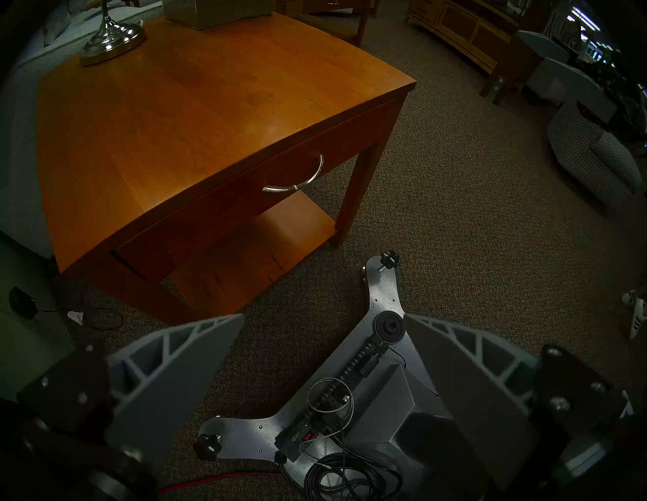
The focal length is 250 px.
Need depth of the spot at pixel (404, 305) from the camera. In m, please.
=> About 0.859 metres
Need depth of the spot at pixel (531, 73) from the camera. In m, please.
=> About 1.737 metres
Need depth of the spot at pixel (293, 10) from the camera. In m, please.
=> About 1.169 metres
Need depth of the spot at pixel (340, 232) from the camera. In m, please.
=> About 0.820 metres
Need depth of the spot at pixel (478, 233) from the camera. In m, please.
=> About 1.064 metres
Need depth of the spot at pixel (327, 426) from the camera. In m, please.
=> About 0.512 metres
